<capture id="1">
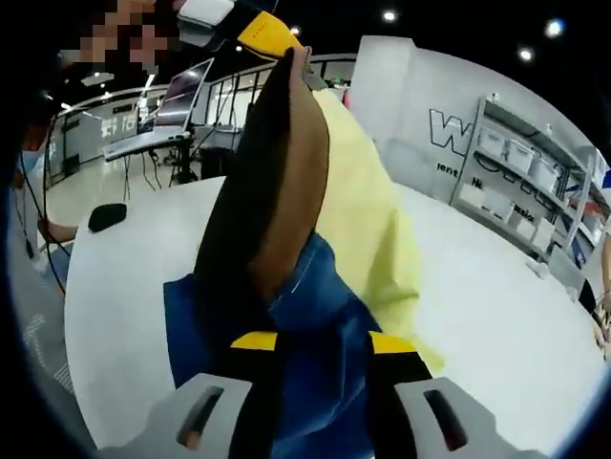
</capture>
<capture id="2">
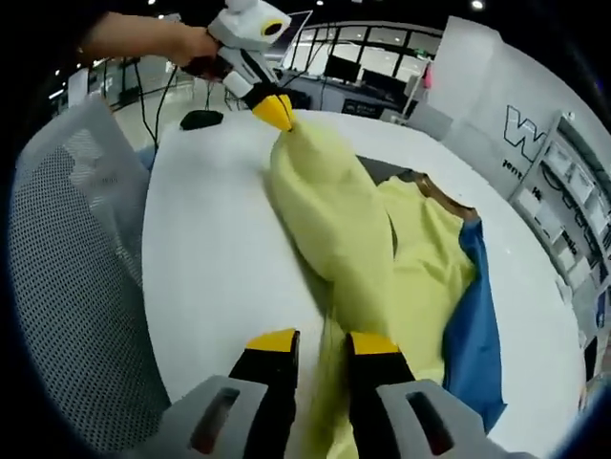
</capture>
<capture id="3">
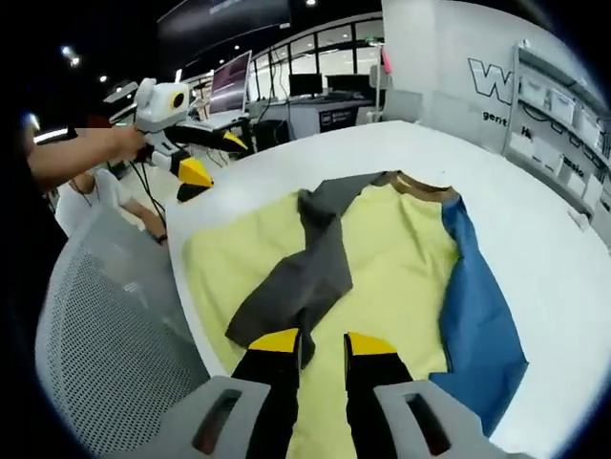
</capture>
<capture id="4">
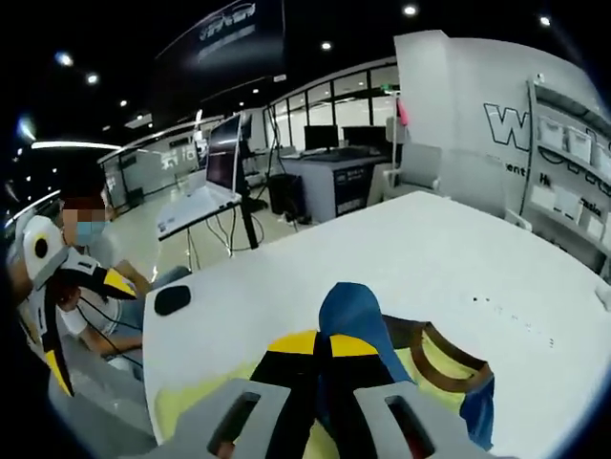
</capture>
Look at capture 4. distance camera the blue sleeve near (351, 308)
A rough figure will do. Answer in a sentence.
The depth of the blue sleeve near (351, 308) is 0.12 meters.

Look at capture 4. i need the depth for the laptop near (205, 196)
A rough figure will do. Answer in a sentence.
The distance between the lens and the laptop near (205, 196) is 0.60 meters.

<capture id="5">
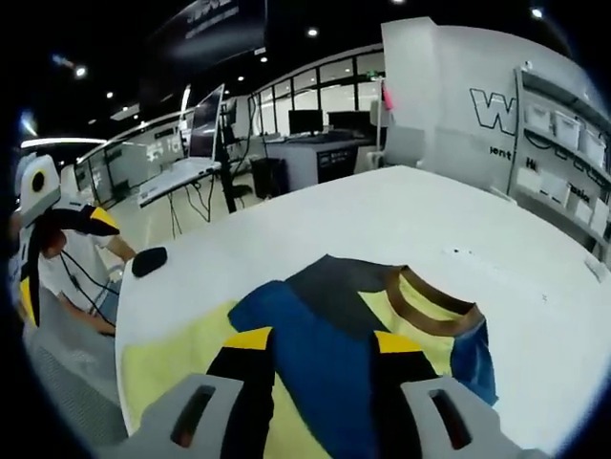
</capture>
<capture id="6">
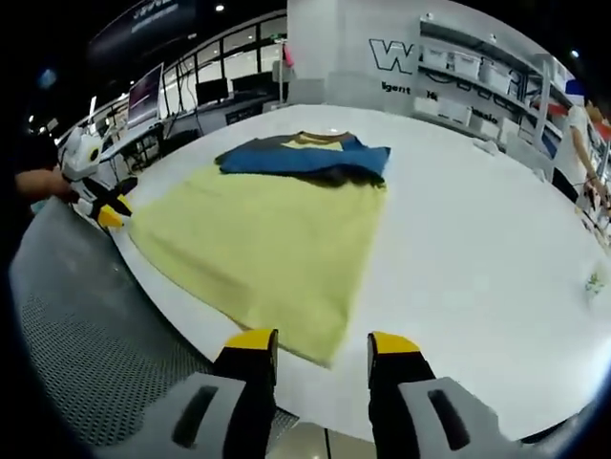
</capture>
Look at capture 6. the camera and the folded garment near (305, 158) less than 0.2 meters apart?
No

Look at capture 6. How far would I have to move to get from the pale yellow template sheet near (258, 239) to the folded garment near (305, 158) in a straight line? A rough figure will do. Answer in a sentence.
Taking depth into account, the pale yellow template sheet near (258, 239) and the folded garment near (305, 158) are 0.20 meters apart.

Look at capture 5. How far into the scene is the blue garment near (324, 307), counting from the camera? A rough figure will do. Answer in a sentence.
The camera sees the blue garment near (324, 307) at a depth of 0.23 meters.

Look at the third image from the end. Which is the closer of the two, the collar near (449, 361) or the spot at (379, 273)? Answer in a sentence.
In the depth comparison of the collar near (449, 361) and the spot at (379, 273), the closer one is the collar near (449, 361).

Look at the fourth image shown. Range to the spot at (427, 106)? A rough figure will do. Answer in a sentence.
Seen from the camera, the spot at (427, 106) lies at a depth of 1.72 meters.

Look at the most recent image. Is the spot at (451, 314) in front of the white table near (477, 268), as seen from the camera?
Yes

